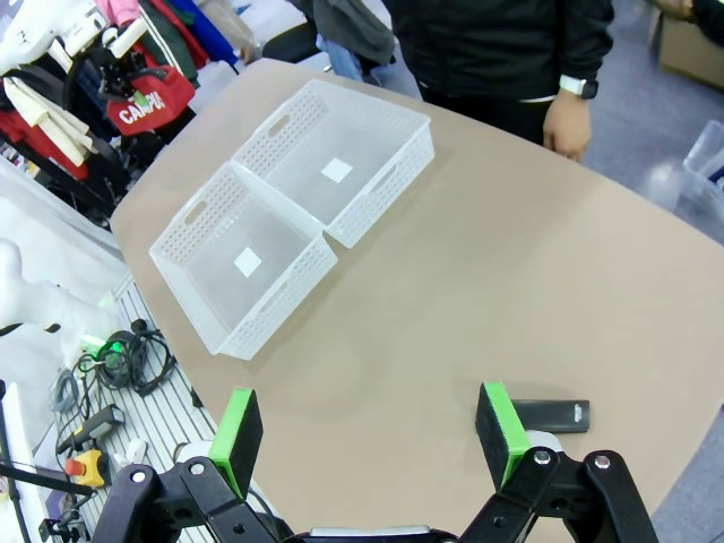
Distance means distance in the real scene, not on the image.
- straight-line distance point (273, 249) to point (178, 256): 20 centimeters
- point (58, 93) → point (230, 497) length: 208 centimeters
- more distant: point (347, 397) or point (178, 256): point (178, 256)
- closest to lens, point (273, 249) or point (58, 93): point (273, 249)
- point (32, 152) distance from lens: 156 centimeters
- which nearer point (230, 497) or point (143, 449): point (230, 497)
